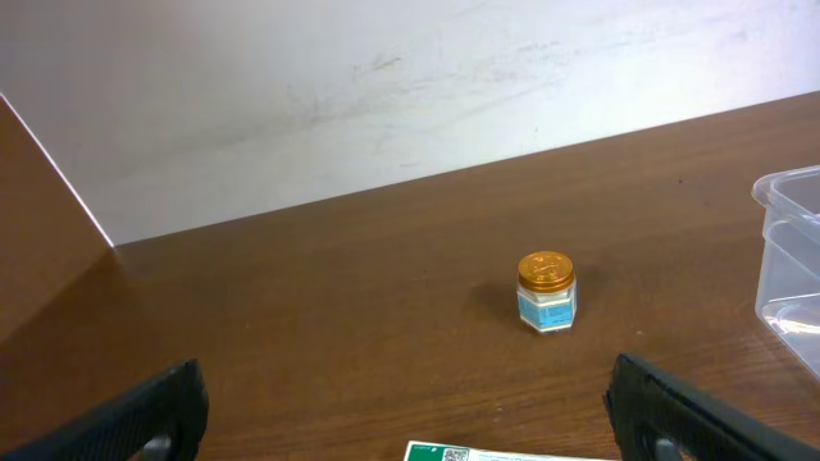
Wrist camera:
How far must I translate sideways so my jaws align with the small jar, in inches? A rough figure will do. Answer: Right: 4 in
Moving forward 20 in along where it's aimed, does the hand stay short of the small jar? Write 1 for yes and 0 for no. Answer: 0
